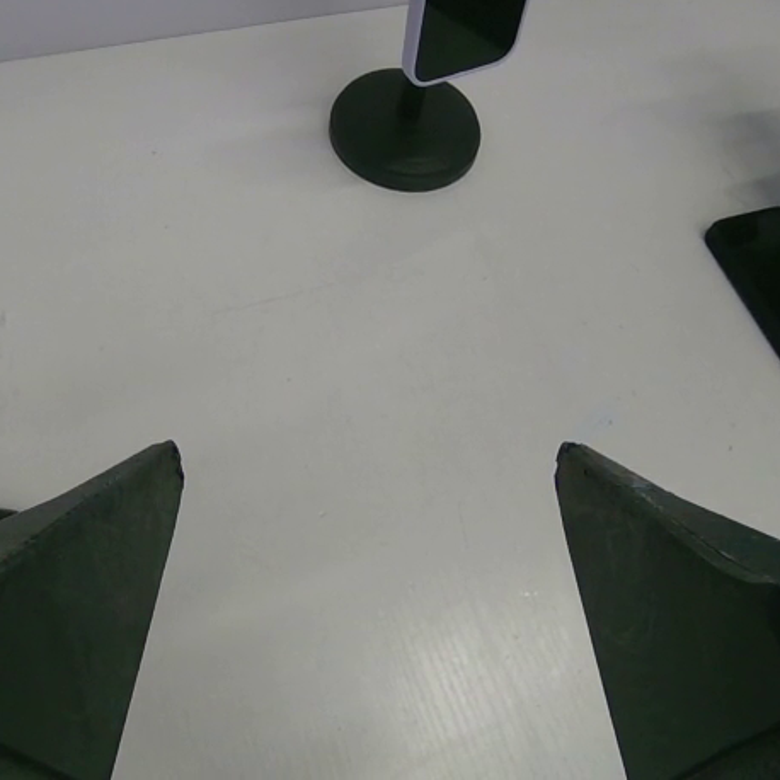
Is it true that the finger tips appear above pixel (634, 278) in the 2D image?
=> No.
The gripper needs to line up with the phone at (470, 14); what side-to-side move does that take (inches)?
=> 2.1 in to the right.
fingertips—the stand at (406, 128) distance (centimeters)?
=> roughly 38.6 cm
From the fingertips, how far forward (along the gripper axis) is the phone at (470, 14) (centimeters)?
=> It's 30.0 cm.
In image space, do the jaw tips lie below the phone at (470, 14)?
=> Yes.
